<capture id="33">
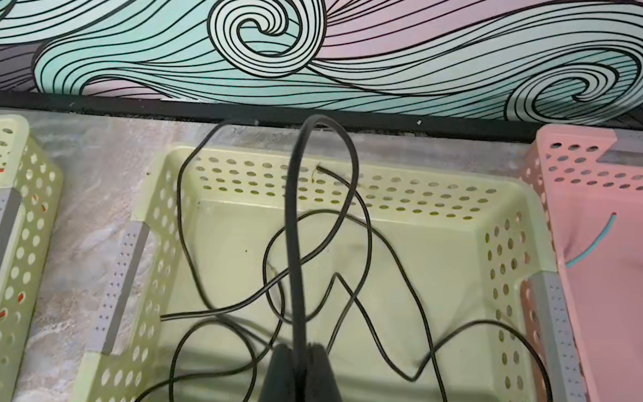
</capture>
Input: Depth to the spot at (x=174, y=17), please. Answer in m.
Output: around 0.327 m
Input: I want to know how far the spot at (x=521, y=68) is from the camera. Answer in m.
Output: around 0.376 m
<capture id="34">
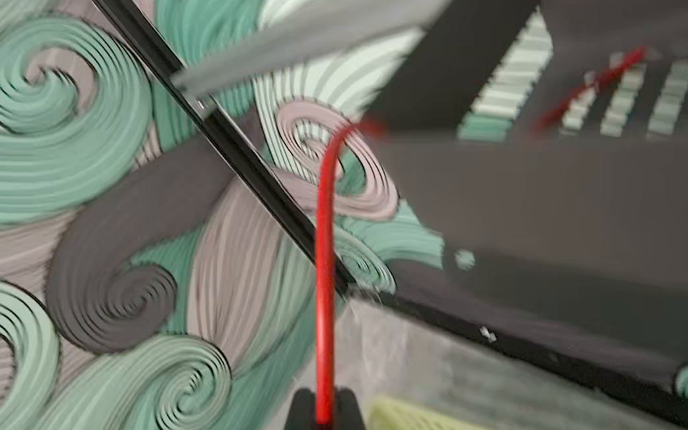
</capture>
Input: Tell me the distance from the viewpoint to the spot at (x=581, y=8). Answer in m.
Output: around 0.177 m
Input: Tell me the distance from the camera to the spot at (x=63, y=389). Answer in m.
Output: around 0.537 m
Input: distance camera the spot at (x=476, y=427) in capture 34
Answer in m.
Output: around 0.376 m
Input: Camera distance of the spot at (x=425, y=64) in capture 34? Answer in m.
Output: around 0.143 m
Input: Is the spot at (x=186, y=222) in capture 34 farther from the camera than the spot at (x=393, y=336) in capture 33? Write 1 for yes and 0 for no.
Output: 1
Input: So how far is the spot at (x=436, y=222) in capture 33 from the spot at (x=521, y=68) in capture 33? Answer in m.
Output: around 0.176 m
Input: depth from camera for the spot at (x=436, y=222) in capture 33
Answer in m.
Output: around 0.352 m
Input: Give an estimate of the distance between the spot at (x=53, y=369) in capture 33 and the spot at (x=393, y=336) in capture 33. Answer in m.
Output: around 0.271 m
